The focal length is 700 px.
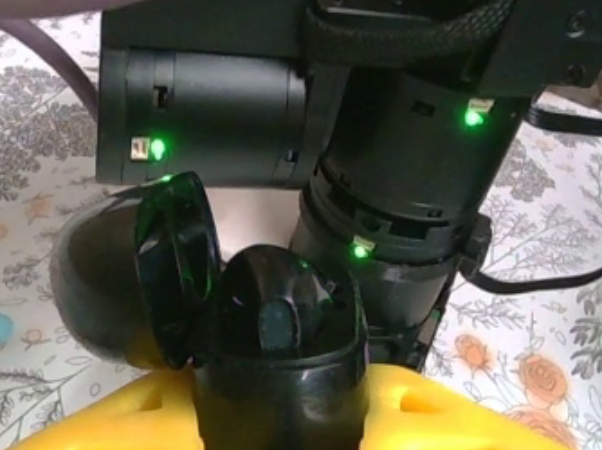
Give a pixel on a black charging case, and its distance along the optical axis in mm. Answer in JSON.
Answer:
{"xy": [278, 384], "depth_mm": 73}

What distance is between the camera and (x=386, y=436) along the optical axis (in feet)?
0.239

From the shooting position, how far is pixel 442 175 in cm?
20.2

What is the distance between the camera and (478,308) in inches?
16.40

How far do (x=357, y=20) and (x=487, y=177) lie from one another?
0.235 ft

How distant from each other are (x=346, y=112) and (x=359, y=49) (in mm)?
41

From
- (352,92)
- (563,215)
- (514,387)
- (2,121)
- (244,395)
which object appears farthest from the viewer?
(563,215)

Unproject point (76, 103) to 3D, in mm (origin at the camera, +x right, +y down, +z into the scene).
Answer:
(-151, -82, 461)

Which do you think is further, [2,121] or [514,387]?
[2,121]

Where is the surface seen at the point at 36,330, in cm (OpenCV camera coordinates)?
(-12.8, 5.1, 34.0)

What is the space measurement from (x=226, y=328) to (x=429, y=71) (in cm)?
12.4

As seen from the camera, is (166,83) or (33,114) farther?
(33,114)

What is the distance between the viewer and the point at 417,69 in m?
0.184

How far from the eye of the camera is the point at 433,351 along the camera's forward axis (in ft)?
1.270

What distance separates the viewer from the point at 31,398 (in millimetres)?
317

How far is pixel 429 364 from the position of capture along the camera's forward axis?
38.1 centimetres

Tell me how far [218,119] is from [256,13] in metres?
0.029

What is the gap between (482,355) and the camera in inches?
15.51
